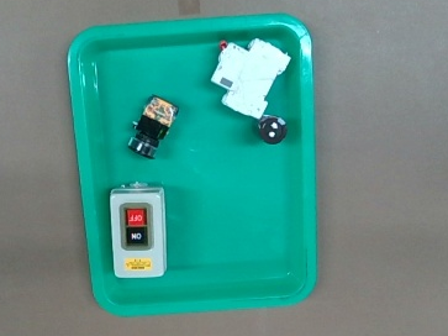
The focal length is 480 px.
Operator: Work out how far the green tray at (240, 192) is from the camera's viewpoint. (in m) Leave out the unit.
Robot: 0.565
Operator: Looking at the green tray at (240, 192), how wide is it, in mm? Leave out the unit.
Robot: 262
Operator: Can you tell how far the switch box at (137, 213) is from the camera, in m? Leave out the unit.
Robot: 0.516
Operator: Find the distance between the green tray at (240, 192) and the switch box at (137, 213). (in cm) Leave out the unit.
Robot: 12.8
